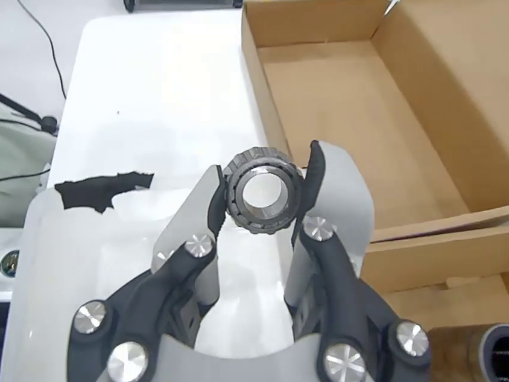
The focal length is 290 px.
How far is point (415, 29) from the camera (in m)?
0.358
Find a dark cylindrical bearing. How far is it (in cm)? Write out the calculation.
Location: (254, 162)
Endpoints: (263, 147), (263, 233)
Size in pixels = 233 - 147 = 86 px
Actual size: about 3.7 cm
Depth = focal length * actual size / size in pixels = 290 * 3.7 / 86 = 12.5 cm
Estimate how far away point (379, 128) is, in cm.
35.3
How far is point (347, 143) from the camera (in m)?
0.339
